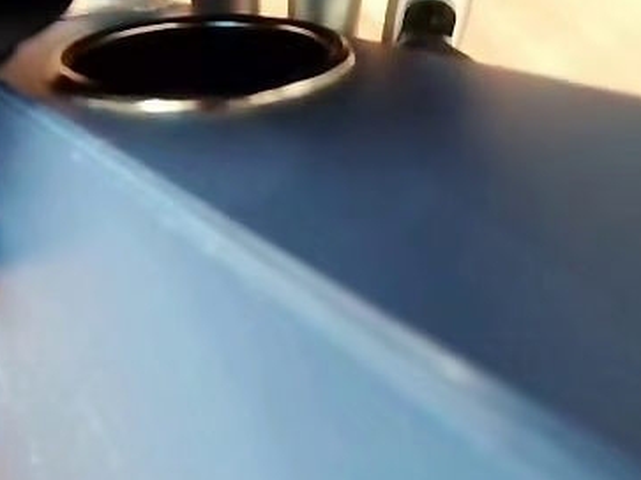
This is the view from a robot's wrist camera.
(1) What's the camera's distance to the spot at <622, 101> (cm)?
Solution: about 8.9 cm
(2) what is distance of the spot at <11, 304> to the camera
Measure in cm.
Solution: about 8.4 cm
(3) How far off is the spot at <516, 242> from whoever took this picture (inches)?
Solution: about 2.1 in
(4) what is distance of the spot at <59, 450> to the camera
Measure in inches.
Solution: about 3.5 in
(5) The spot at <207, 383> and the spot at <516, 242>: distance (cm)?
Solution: about 3.1 cm
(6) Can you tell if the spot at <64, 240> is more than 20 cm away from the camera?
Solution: no
